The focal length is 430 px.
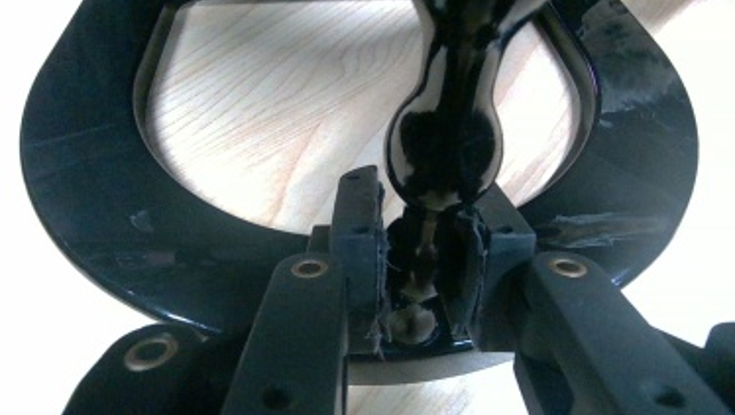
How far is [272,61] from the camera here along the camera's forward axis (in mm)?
204

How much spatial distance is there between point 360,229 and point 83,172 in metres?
0.116

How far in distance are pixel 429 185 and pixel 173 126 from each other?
13.7 cm

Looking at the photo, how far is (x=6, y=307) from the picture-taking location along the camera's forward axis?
5.20 inches

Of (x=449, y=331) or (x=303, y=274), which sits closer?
(x=303, y=274)

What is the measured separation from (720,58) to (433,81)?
21.2 centimetres

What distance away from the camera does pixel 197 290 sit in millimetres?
108

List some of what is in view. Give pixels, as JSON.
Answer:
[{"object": "base ring", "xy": [85, 176]}]

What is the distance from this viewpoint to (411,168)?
0.081 metres

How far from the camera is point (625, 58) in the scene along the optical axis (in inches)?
7.38

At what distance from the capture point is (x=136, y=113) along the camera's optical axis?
6.71 inches

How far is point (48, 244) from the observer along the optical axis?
0.477 ft

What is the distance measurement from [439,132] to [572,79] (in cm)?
15.1

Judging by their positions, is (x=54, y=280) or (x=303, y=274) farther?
(x=54, y=280)

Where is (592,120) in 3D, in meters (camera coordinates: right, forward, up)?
(0.090, 0.166, 0.034)

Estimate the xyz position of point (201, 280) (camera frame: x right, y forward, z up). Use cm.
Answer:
(-4.2, 11.0, -1.9)

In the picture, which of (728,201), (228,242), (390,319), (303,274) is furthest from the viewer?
(728,201)

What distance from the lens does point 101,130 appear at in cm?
15.9
